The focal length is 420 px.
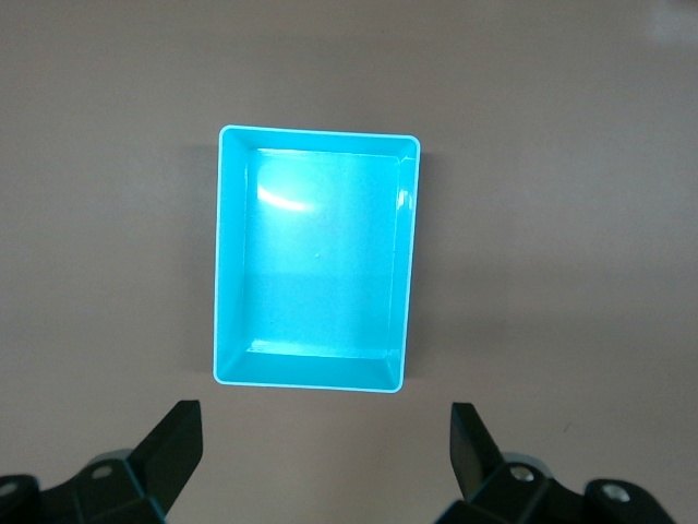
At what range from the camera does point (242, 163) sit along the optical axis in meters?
0.586

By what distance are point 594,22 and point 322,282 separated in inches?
21.04

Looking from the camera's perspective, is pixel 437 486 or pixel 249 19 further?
pixel 437 486

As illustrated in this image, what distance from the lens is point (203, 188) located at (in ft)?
1.987

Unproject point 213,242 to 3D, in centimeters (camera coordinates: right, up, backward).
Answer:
(-20.3, 3.5, -61.4)

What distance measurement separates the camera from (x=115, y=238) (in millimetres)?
610

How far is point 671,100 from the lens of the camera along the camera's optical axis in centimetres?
60.6

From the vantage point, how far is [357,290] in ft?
2.056

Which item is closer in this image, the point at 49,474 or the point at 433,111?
the point at 433,111

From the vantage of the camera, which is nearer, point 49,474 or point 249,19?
point 249,19

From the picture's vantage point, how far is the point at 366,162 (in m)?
0.607

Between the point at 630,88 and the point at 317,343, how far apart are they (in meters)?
0.586

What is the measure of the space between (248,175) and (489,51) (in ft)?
1.259

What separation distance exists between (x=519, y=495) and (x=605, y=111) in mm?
664

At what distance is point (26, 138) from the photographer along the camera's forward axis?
592 millimetres

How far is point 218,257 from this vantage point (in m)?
0.520

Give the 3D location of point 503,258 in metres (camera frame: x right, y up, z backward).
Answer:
(0.224, 0.013, -0.626)

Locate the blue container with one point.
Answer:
(314, 268)
